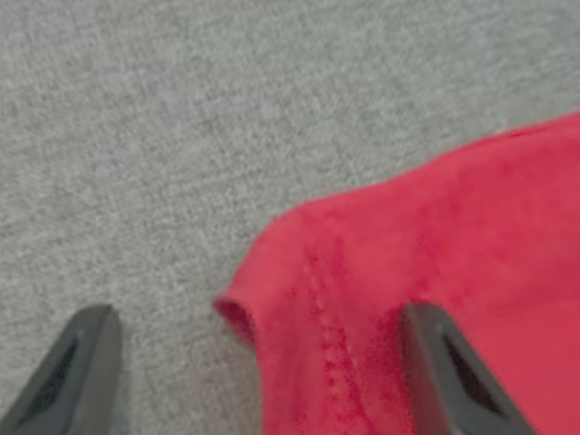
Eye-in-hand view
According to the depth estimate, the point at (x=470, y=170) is 11.2cm from the camera.
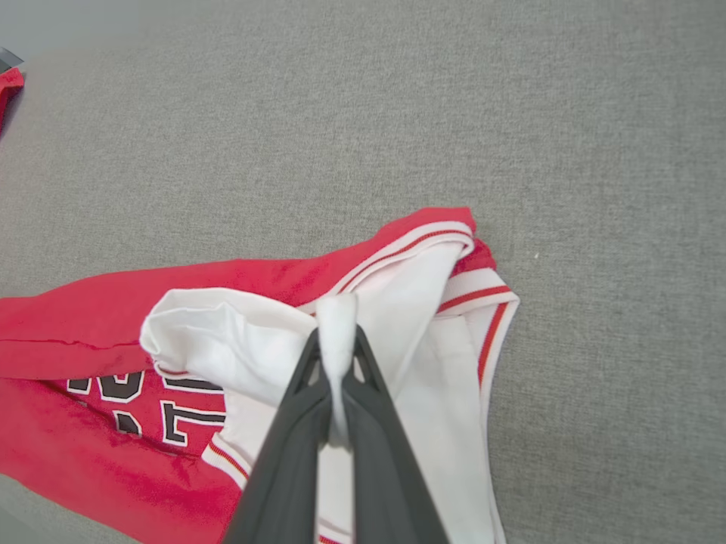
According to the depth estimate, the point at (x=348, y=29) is 25.5cm from the camera.
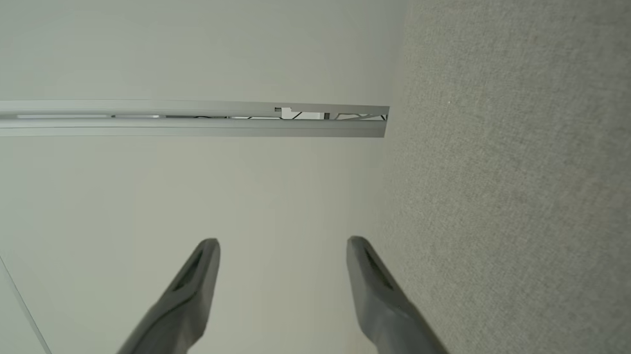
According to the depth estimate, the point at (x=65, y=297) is 77.8cm from the camera.
